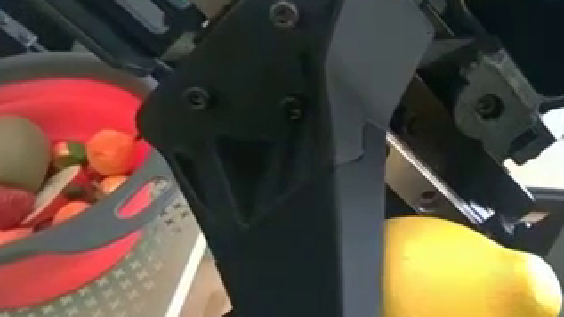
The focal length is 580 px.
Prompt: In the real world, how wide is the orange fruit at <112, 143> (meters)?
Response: 0.031 m

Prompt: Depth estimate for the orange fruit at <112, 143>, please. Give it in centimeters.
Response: 38.1 cm

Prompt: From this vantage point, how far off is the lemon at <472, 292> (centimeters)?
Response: 8.4 cm

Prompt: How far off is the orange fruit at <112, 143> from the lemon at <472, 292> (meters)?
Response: 0.351 m

